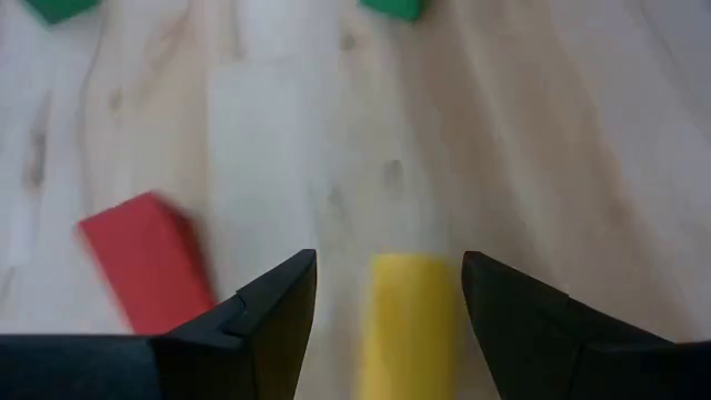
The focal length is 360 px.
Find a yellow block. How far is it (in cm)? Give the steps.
Pixel: (409, 322)
Endpoints: (364, 325), (456, 329)
Apparent size = sqrt((456 - 364)**2 + (329 - 325)**2) = 92 px
Actual size ~ 3.0 cm
Depth = focal length * actual size / apparent size = 360 * 3.0 / 92 = 11.7 cm
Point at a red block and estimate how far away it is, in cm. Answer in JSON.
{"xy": [144, 261], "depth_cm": 13.0}
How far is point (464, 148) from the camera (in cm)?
16.0
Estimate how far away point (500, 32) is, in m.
0.18
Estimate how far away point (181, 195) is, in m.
0.16
